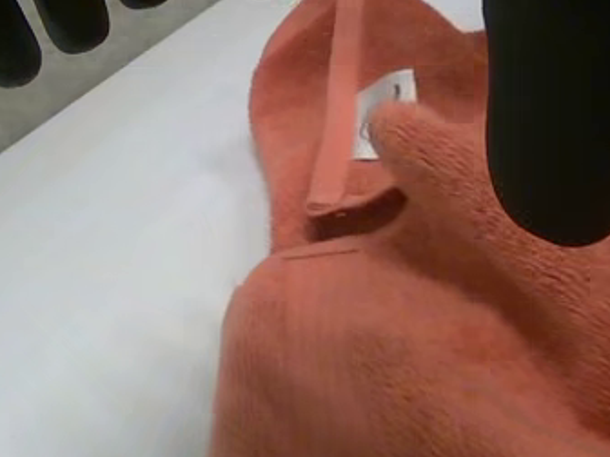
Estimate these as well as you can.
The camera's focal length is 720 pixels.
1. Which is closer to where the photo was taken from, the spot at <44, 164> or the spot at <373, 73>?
The spot at <373, 73>
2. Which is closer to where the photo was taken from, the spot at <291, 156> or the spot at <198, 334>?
The spot at <198, 334>
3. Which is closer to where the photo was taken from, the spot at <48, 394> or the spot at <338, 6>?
The spot at <48, 394>
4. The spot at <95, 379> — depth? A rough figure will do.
13 inches
